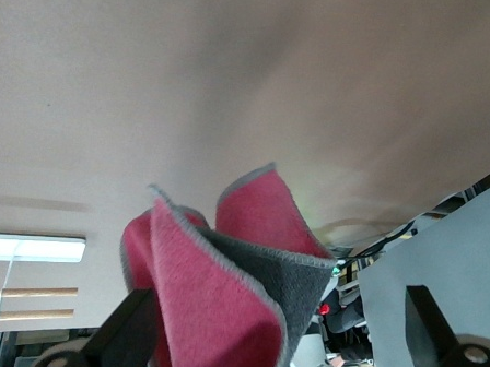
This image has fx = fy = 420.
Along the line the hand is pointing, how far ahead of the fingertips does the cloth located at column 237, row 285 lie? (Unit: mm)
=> 22 mm
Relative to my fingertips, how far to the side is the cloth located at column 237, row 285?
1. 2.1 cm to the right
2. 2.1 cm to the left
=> 2.
